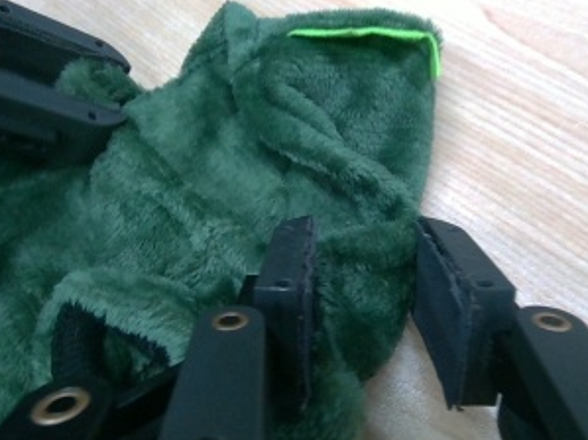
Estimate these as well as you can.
Using depth, how far is point (352, 162) from point (223, 120) (centimeters)? Answer in JSON.
Answer: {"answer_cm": 6.6}
How far off is point (223, 120) from whoever took this picture (centimeters)? Answer in JSON.
Answer: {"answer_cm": 14.5}
camera to point (402, 270) longer than camera to point (545, 175)? Answer in JSON.
Answer: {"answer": false}
Determine whether point (146, 291) or point (242, 12) is closer to the camera. Answer in JSON.
Answer: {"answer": "point (146, 291)"}
